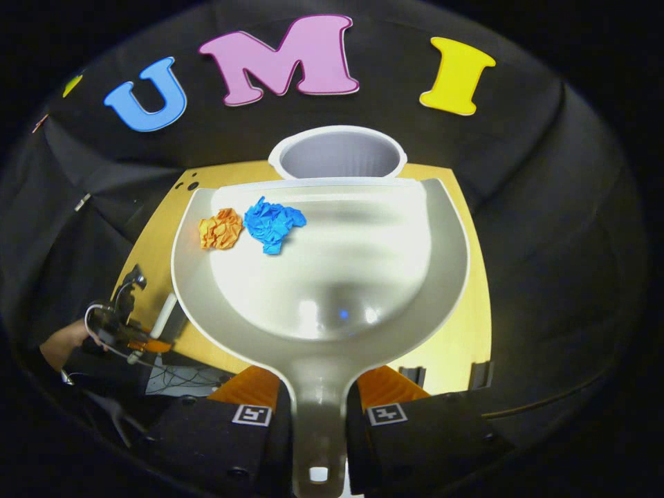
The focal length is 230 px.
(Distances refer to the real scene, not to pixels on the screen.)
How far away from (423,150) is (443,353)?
59.5cm

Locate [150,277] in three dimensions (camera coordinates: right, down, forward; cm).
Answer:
(-51.3, 8.7, 46.8)

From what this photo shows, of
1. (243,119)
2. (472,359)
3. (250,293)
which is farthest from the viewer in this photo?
(243,119)

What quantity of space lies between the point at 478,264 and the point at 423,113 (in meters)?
0.438

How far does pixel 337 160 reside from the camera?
0.436 m

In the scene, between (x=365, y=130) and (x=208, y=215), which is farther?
(x=365, y=130)

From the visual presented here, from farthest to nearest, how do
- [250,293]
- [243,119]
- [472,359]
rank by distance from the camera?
[243,119]
[472,359]
[250,293]

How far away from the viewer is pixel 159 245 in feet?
1.717

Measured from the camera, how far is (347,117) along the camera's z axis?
1.561ft

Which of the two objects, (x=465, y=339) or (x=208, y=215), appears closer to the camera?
(x=208, y=215)

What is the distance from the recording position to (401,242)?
167 mm

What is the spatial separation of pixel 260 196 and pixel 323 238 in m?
0.066

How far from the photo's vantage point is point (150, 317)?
404mm

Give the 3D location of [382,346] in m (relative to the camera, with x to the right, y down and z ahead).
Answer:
(0.031, 0.065, 0.118)

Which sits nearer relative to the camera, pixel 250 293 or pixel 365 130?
pixel 250 293

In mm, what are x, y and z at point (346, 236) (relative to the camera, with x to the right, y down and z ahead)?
(12, -11, 169)

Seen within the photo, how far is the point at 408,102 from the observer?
1.321ft

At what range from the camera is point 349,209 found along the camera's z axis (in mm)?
174

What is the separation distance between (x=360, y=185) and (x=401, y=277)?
8.8 centimetres

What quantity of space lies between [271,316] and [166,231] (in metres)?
0.635

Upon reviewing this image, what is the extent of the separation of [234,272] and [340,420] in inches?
5.40

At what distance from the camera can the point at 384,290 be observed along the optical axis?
0.508 ft

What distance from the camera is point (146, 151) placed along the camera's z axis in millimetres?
512
